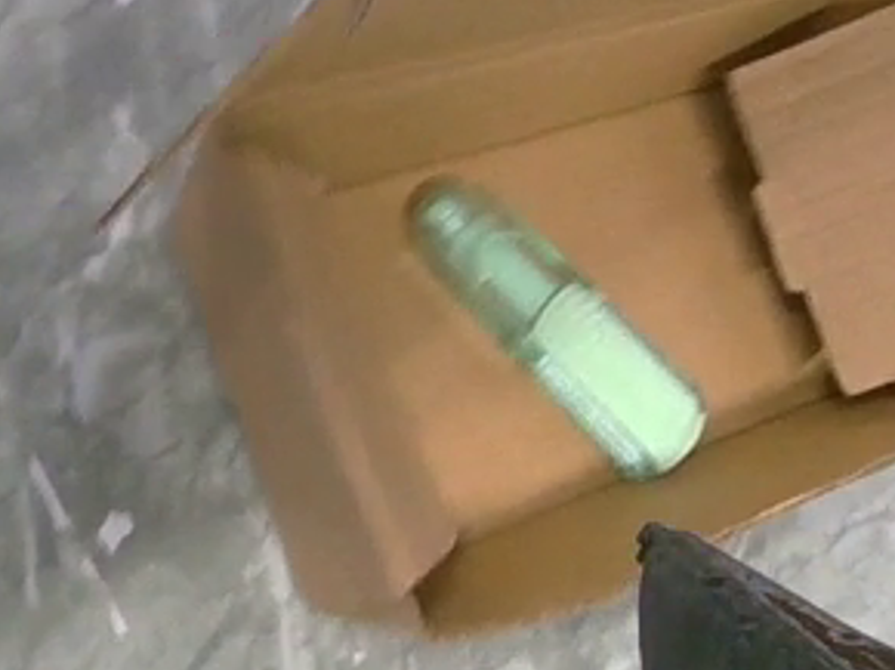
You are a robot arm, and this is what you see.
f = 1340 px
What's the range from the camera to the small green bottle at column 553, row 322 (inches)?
Approximately 11.9 inches.

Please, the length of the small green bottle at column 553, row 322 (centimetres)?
My estimate is 8.6 centimetres.

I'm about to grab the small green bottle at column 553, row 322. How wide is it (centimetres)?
roughly 2.4 centimetres

